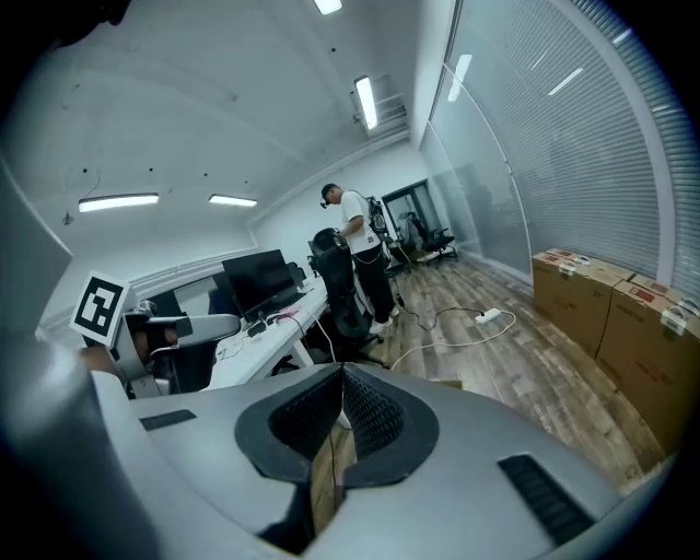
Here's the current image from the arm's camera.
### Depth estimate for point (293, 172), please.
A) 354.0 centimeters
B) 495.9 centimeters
A

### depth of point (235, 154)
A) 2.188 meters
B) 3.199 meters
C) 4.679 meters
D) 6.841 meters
A

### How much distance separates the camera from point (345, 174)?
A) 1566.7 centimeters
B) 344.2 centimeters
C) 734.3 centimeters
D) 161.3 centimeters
B

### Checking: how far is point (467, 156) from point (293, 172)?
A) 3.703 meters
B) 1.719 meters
A

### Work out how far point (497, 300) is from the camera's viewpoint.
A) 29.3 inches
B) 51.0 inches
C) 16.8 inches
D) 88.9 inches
B

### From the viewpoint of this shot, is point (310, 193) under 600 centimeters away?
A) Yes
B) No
A

